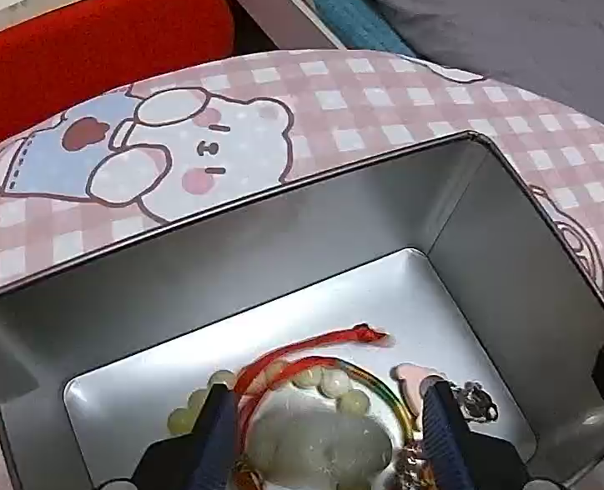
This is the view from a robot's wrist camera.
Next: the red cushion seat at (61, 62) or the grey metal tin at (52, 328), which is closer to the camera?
Depth-wise, of the red cushion seat at (61, 62) and the grey metal tin at (52, 328), the nearer is the grey metal tin.
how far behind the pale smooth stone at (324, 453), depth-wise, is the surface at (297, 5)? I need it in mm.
In this image, the surface at (297, 5) is behind the pale smooth stone at (324, 453) by roughly 659 millimeters.
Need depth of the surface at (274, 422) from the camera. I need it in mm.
The surface at (274, 422) appears at a camera distance of 149 millimeters.
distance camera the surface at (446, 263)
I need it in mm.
Looking through the camera, the surface at (446, 263) is about 181 millimeters away.
